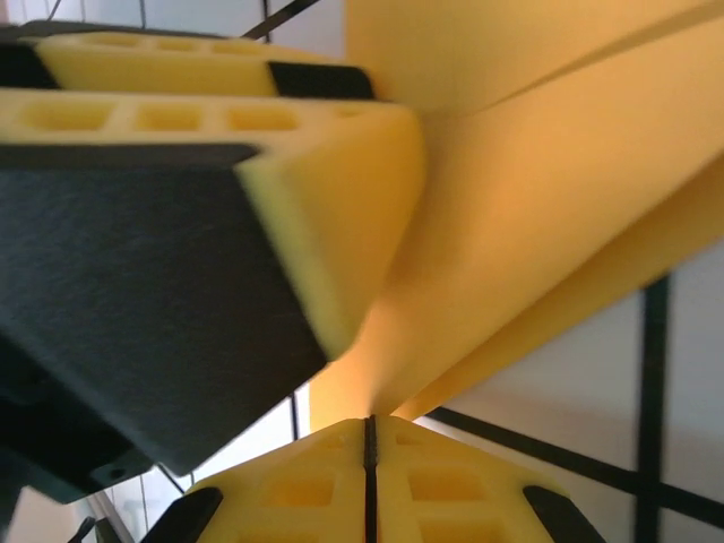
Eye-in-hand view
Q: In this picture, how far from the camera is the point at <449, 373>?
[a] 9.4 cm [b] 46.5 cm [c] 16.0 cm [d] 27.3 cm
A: [a] 9.4 cm
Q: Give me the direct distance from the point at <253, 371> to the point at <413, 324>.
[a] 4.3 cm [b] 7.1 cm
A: [a] 4.3 cm
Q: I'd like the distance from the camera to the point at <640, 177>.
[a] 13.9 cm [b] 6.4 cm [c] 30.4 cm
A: [b] 6.4 cm
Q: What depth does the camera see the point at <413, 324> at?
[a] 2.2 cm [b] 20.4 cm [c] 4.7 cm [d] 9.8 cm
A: [d] 9.8 cm
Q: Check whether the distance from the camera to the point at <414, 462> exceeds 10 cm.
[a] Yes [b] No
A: [b] No
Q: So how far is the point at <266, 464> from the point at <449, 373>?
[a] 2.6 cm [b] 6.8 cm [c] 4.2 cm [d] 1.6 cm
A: [c] 4.2 cm
